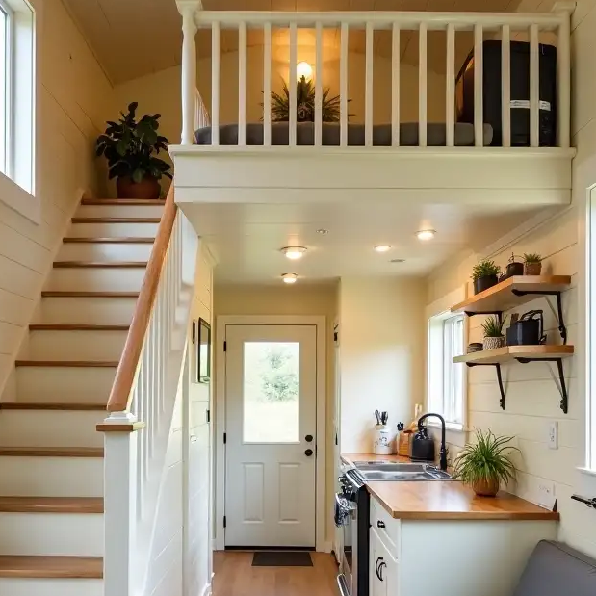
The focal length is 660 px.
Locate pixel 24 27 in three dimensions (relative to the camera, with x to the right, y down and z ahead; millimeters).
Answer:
(-1507, -1480, 3735)

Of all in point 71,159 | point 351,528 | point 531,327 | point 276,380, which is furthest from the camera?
point 276,380

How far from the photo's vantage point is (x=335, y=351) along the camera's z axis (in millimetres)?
5637

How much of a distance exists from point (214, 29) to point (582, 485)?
2.41 meters

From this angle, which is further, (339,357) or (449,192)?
(339,357)

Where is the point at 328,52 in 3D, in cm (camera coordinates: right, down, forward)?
(23, -188, 526)

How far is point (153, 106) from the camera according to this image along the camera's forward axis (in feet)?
17.8

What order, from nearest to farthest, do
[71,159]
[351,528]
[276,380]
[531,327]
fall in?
[531,327] → [351,528] → [71,159] → [276,380]

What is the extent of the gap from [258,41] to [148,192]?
1561mm

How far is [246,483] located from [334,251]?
255 centimetres

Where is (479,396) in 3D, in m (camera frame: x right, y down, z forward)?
(1.03, 0.56, 3.75)

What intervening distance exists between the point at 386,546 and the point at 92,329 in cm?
189

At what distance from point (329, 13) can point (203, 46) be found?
9.11 ft

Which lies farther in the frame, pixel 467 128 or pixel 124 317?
pixel 124 317

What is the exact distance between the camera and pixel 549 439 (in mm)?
2827

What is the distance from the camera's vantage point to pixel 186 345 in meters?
3.31

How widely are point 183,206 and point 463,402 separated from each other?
7.03 feet

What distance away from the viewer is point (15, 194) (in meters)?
3.41

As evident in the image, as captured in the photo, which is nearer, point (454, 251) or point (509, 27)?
point (509, 27)

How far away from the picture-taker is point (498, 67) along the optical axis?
2974 millimetres

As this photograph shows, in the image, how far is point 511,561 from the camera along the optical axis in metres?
2.69

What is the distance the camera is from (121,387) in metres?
2.21

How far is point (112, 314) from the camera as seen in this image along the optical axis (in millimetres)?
3738
